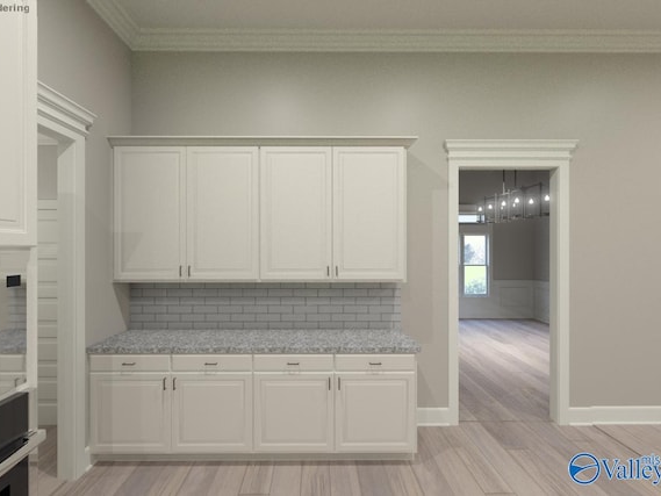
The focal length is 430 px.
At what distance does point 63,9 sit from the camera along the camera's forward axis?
2.52 meters

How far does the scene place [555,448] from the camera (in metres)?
3.18

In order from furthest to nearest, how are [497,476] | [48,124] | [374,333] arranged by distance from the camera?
1. [374,333]
2. [497,476]
3. [48,124]

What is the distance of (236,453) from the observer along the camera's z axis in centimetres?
289

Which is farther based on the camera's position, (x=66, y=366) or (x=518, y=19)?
(x=518, y=19)

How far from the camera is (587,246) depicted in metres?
3.60

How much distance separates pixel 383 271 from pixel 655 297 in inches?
92.3

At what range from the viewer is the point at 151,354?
283 centimetres

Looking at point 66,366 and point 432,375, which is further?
point 432,375

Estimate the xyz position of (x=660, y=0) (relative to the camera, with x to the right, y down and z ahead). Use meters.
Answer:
(2.35, -1.76, 3.13)

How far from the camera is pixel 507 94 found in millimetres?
3603

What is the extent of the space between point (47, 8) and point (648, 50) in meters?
4.40

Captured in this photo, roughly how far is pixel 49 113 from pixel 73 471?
7.18 feet

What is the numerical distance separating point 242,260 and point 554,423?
2896 mm

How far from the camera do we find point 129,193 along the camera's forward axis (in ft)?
10.1

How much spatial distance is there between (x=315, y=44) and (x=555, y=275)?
2.75m

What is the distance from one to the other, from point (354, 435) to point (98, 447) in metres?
1.72

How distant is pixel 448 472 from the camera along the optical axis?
2.83 meters

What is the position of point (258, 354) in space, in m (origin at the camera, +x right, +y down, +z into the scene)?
(-0.49, 0.72, 2.87)

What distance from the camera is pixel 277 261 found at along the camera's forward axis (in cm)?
314

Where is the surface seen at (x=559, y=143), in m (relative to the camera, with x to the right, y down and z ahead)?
(1.85, -0.85, 3.53)

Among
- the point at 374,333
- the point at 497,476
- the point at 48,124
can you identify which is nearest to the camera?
the point at 48,124
